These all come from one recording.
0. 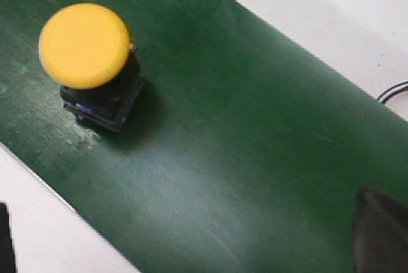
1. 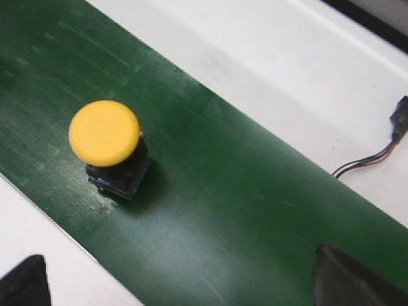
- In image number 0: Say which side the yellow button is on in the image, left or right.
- Left
